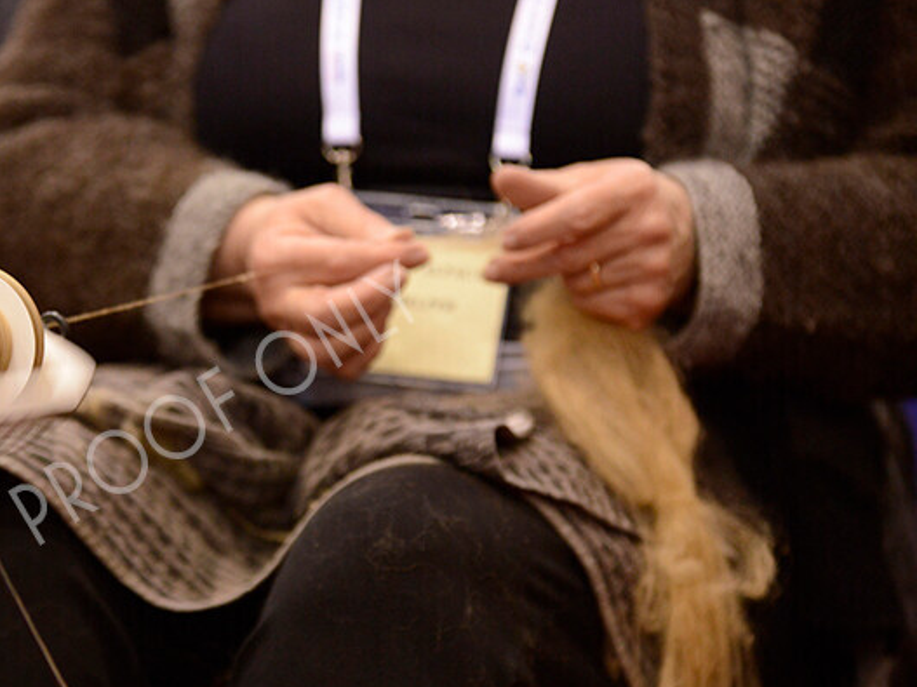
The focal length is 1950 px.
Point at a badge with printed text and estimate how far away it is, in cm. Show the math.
Pixel: (448, 303)
Opposite edges: (430, 381), (470, 204)
Size in pixels = sqrt((470 - 430)^2 + (381 - 204)^2) = 181 px
Actual size ≈ 11.0 cm
Depth = focal length * actual size / size in pixels = 1950 * 11.0 / 181 = 118.5 cm
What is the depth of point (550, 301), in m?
1.159
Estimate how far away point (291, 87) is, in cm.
124.6
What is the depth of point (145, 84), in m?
1.316
